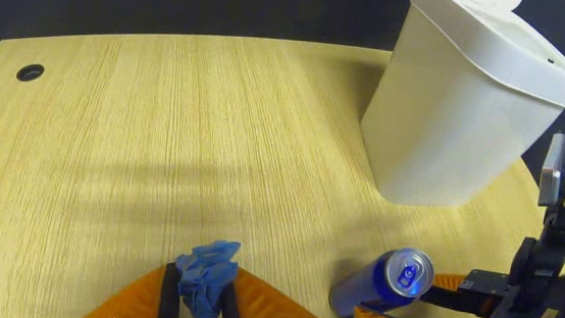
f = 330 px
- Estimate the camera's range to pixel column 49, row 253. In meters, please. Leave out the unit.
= 0.270
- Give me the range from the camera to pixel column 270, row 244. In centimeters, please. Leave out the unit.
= 35.5
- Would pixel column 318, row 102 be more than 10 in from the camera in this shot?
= Yes
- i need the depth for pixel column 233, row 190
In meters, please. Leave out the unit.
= 0.388
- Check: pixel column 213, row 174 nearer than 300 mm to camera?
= No
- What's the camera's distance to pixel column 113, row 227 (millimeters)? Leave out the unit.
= 314
